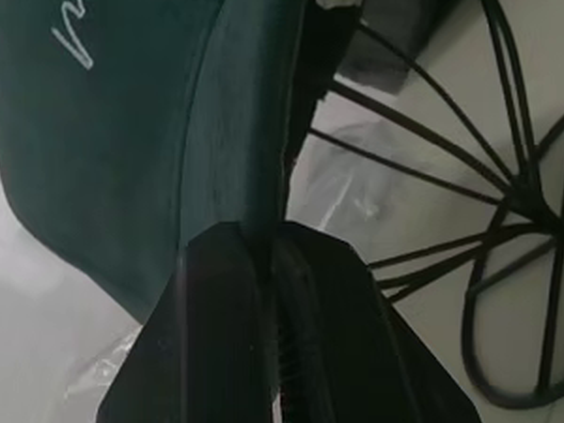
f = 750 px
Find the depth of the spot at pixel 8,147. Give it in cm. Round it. Estimated at 24 cm.
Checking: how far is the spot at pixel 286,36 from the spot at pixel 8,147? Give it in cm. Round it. 16 cm or so.
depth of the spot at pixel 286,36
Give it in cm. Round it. That's 10 cm.
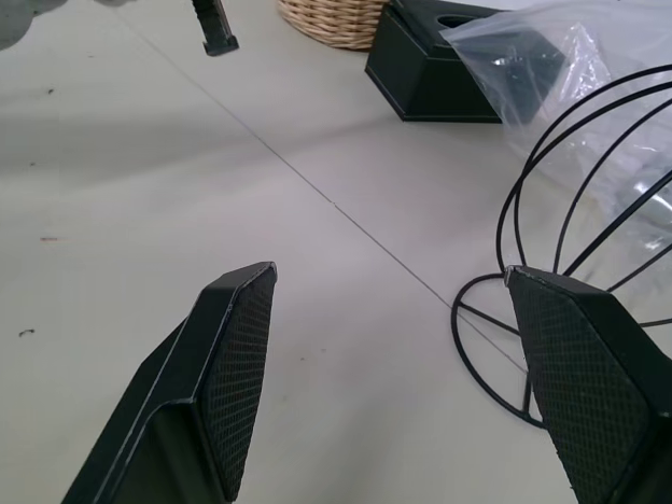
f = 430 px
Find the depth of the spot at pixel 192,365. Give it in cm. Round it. Estimated at 6 cm.
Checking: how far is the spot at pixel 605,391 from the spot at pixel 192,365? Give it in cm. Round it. 6 cm or so.
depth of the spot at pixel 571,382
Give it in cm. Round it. That's 7 cm.
